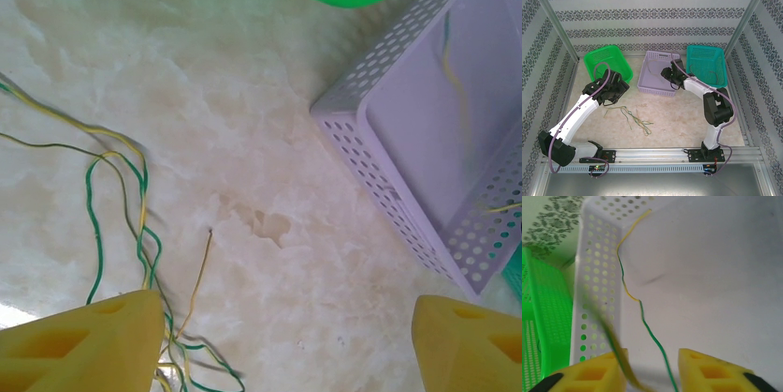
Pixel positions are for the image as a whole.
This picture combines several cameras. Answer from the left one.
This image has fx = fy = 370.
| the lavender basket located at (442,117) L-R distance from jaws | 0.17 m right |
